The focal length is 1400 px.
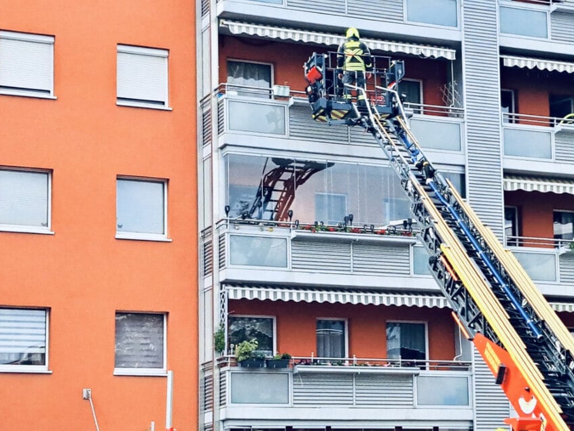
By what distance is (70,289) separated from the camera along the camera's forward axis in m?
30.0

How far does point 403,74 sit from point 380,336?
6.15 metres

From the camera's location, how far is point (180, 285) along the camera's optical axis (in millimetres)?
31236

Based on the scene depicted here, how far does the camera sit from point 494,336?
24429mm

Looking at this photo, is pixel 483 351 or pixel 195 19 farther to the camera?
pixel 195 19

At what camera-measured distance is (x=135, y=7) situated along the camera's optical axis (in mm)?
32166

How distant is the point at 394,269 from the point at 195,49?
22.5 feet

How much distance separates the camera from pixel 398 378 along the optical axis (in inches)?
1235

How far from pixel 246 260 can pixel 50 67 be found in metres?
6.14

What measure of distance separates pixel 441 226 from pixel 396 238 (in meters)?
5.48

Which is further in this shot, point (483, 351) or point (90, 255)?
point (90, 255)

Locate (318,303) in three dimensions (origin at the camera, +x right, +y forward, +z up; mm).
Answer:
(740, 32537, -2039)

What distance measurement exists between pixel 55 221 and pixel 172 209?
9.08ft

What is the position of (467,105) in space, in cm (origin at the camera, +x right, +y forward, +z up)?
(436, 3403, 267)

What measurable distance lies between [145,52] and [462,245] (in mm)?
9624

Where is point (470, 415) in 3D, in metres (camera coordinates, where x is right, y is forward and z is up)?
(4.17, 31.96, -4.55)

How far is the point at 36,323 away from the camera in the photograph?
29.9 m

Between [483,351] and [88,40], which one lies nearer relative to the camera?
[483,351]

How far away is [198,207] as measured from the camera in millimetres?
31816

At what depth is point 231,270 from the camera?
30.3 m

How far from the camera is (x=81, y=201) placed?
30644mm
